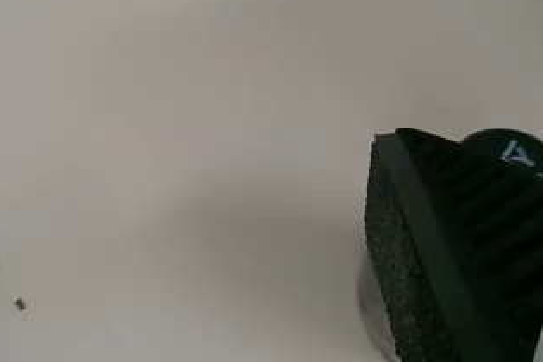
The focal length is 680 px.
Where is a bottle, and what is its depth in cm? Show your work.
Location: (371, 312)
Edges: (359, 265), (386, 359)
Size in the image = sqrt((386 - 359)**2 + (359 - 265)**2) = 98 px
Real size ~ 4.8 cm
Distance = focal length * real size / size in the image = 680 * 4.8 / 98 = 33.3 cm
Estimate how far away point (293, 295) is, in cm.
35.5
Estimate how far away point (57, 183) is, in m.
0.399
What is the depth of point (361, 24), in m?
0.436
